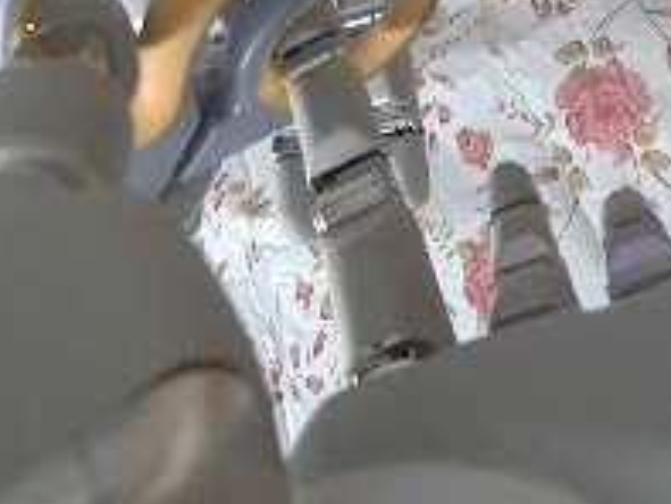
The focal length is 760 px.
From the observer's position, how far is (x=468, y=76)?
744 mm

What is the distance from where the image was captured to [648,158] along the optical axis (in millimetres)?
634

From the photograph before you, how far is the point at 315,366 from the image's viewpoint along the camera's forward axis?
79.2cm

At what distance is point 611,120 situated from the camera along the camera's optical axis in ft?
2.156

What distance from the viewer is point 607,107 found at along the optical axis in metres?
0.660

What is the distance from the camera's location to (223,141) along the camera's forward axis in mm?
183

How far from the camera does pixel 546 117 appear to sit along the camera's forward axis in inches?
27.27

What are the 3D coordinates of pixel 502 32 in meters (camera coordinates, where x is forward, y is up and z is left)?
(0.738, 0.205, -0.171)

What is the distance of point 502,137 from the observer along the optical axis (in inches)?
28.22

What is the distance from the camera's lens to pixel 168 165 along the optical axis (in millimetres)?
181

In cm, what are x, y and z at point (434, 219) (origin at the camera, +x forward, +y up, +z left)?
(74.0, 3.1, -9.9)
